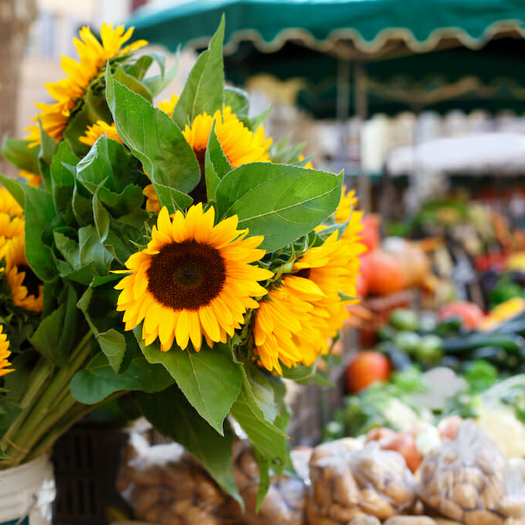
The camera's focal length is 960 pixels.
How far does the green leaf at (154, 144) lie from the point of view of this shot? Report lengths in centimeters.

It's about 94.8 cm away.

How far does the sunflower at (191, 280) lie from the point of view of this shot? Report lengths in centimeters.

It's about 90.0 cm away.

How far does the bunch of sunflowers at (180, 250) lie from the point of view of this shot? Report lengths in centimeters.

It's about 89.7 cm away.

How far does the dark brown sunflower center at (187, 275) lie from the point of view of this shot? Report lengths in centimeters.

It's about 89.9 cm away.

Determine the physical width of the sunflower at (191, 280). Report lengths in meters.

Around 0.152 m, I'd say.

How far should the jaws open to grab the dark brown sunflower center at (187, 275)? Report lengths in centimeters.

Looks like 7.5 cm.

